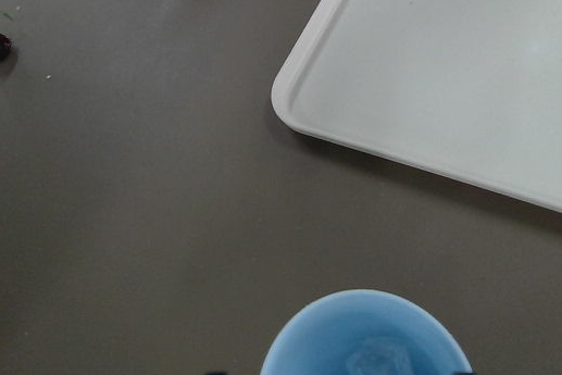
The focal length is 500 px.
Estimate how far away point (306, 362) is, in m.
0.200
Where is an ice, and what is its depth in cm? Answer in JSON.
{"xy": [383, 357], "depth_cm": 21.1}
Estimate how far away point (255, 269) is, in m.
0.293
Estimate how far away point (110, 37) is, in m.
0.439
